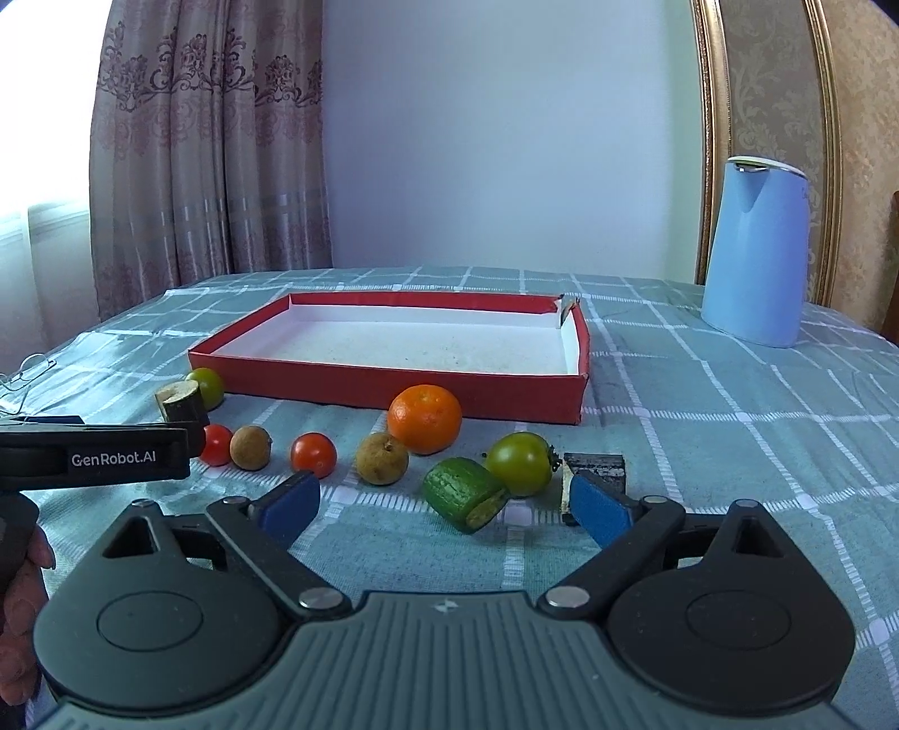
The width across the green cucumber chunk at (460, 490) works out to 0.037 m.
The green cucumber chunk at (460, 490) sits 0.179 m from the camera.
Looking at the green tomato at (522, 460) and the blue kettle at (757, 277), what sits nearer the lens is the green tomato.
